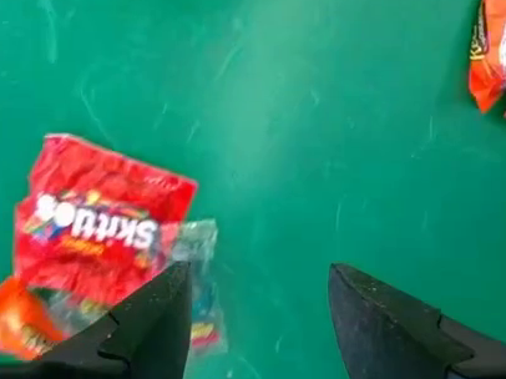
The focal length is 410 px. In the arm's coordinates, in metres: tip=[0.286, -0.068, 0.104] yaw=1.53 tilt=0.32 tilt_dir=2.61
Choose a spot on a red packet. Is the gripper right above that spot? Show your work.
Red packet: pixel (92, 242)
Where the gripper would land: (214, 232)
Offset right in the picture ≈ -0.062 m
Offset up in the picture ≈ -0.003 m
Picture right, in the arm's axes = (cos(yaw), sin(yaw)) = (cos(1.53), sin(1.53)) = (0.041, 0.999)
Picture up, in the arm's axes = (-sin(yaw), cos(yaw)) = (-0.999, 0.041)
Move = offset right · picture right + offset up · picture up = -0.062 · (0.041, 0.999) + (-0.003) · (-0.999, 0.041) = (0.000, -0.062) m
Goal = tip + move = (0.286, -0.068) + (0.000, -0.062) = (0.286, -0.130) m
Distance to move = √(0.000² + (-0.062)²) = 0.062 m
Lined up (within 0.02 m)? 0.062 ≥ 0.02, so no
